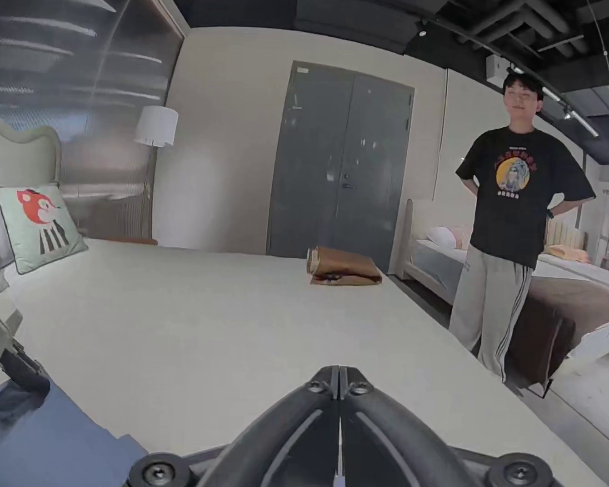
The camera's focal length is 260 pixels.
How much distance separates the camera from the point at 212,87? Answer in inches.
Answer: 97.1 inches
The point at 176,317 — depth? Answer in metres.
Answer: 0.567 metres
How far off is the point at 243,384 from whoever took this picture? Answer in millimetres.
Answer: 385 millimetres
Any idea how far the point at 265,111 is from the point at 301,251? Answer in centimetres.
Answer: 160.4 centimetres
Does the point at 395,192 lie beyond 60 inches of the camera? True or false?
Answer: true
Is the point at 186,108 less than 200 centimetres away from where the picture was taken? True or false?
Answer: false
